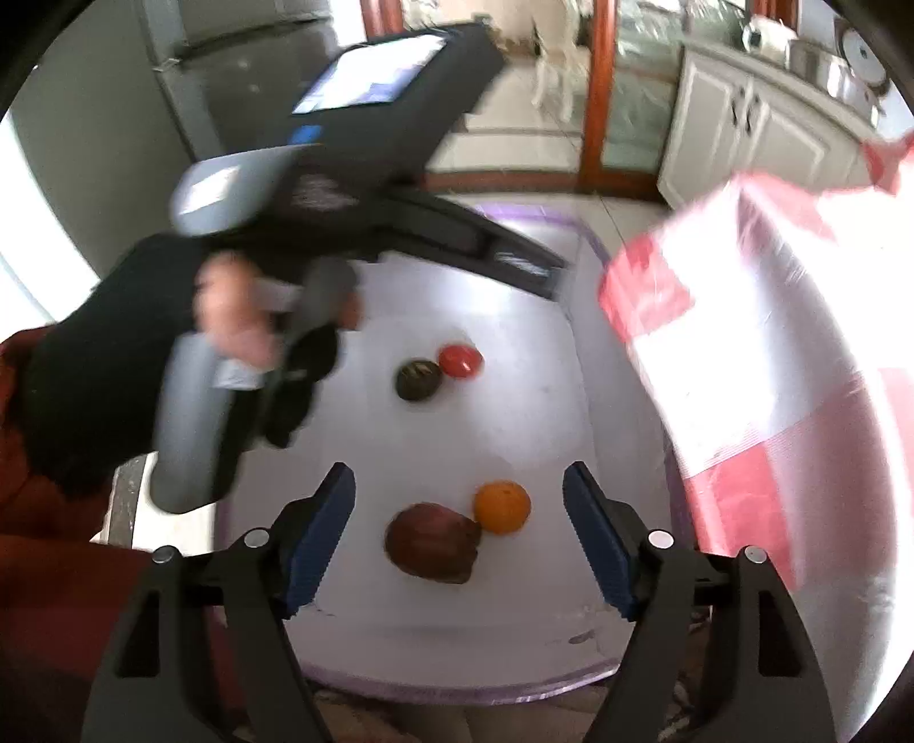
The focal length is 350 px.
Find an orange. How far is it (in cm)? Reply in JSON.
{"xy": [501, 507], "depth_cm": 25.3}
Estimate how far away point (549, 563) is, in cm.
23.5
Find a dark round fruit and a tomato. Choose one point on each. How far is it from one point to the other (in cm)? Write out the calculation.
Dark round fruit: pixel (419, 379), depth ≈ 31.9 cm
Tomato: pixel (460, 360), depth ≈ 32.4 cm
Gap in the image plane ≈ 4.2 cm
Depth gap = 32.4 - 31.9 = 0.5 cm
Distance = sqrt(gap in the image plane^2 + depth gap^2) = sqrt(4.2^2 + 0.5^2) = 4.2 cm
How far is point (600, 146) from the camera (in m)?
1.156
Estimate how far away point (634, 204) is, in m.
1.251
